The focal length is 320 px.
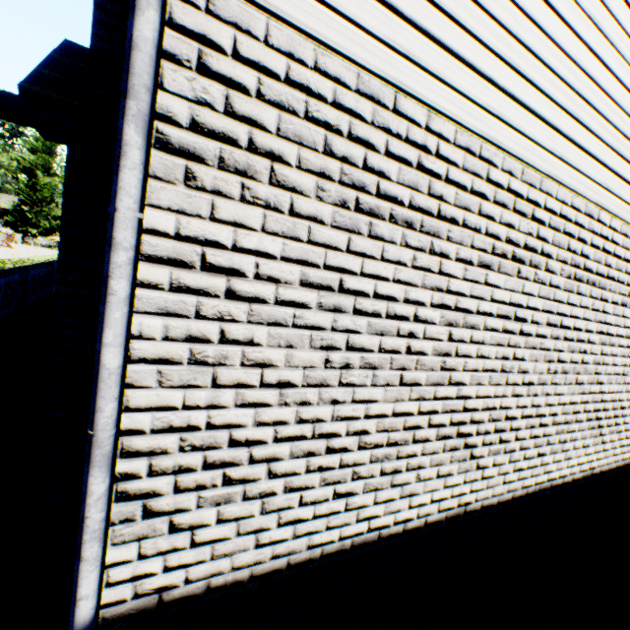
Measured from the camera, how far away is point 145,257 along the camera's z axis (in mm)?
1376

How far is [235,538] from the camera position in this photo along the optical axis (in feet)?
6.11

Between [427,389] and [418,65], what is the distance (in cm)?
209

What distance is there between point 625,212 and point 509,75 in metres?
2.23

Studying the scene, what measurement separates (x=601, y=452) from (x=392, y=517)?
3.62 m

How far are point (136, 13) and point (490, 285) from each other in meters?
2.61

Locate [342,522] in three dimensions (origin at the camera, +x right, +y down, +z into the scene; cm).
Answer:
(19, 147, 223)

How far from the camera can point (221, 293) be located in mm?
1555

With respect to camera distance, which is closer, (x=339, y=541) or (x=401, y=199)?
(x=401, y=199)

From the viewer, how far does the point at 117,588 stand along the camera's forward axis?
1.60 m

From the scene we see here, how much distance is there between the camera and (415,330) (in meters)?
2.20

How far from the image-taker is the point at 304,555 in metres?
2.13

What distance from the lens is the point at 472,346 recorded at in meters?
2.51

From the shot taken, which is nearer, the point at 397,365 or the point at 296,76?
the point at 296,76

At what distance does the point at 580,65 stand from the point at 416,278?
7.28ft

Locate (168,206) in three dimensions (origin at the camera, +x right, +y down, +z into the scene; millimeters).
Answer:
(-640, -476, 1380)

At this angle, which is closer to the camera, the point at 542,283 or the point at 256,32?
the point at 256,32

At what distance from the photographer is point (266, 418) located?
70.9 inches

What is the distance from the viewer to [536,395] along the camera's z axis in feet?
10.2

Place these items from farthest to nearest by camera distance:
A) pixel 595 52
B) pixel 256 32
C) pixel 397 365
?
pixel 595 52 > pixel 397 365 > pixel 256 32

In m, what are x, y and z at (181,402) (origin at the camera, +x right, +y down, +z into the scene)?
(-0.66, 0.43, 1.57)

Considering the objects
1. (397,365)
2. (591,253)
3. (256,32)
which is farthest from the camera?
(591,253)

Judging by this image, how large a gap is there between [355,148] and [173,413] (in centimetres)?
169
